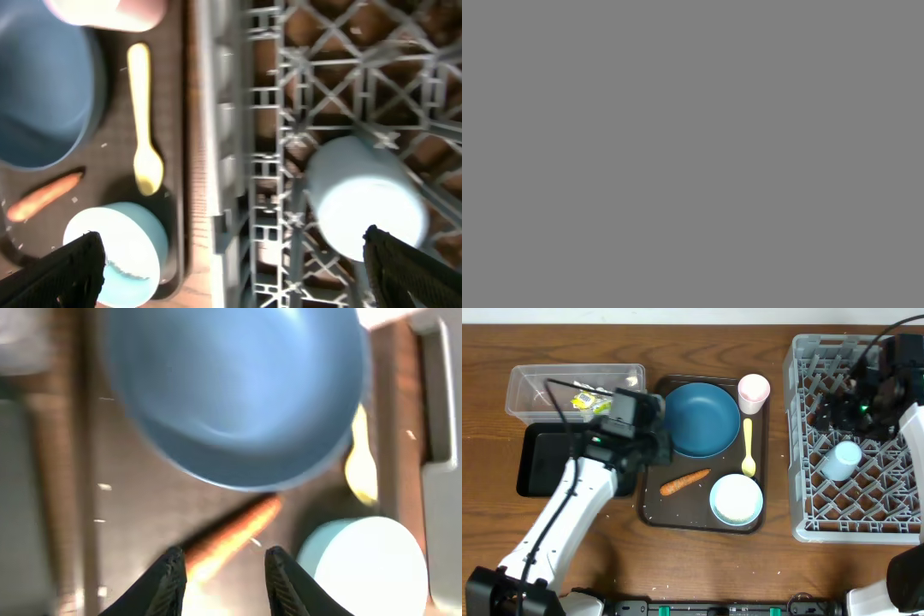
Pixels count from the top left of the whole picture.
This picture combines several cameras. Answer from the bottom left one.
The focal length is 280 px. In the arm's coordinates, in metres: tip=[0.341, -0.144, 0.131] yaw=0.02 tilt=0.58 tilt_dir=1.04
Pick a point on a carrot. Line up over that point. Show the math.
Carrot: pixel (233, 535)
Spot straight below the gripper: (166, 508)
Offset right in the picture: about 0.050 m
Offset up in the picture: about -0.019 m
Picture right, in the arm's axes = (cos(yaw), sin(yaw)) = (cos(0.02), sin(0.02)) = (1.000, 0.020)
Picture up, in the arm's axes = (-sin(yaw), cos(yaw)) = (-0.020, 1.000)
Move = offset right * picture right + offset up * picture up = 0.050 * (1.000, 0.020) + (-0.019) * (-0.020, 1.000) = (0.050, -0.018) m
New position = tip + move = (0.341, -0.144) + (0.050, -0.018) = (0.391, -0.162) m
Length of the move = sqrt(0.050^2 + (-0.018)^2) = 0.053 m
Lined up before the move (within 0.02 m)? 0.053 >= 0.02, so no
